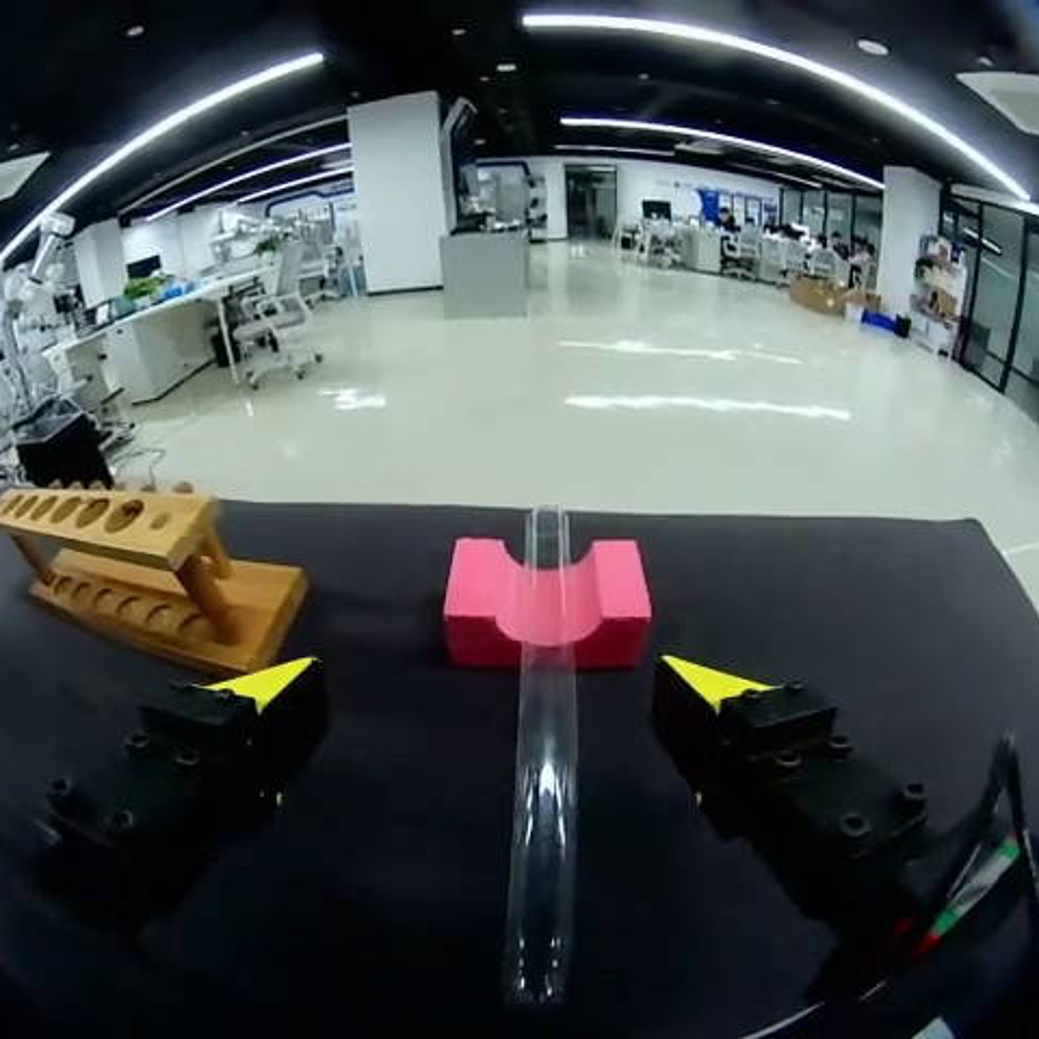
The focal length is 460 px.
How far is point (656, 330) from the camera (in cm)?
319.5
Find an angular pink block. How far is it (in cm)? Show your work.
Pixel: (490, 611)
Opposite edges: (444, 603), (648, 603)
Size in pixels = 648 - 444 = 204 px
True size: about 7.8 cm
Depth = focal length * true size / size in pixels = 460 * 7.8 / 204 = 17.6 cm
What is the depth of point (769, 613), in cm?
20.1
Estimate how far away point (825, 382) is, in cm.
257.5
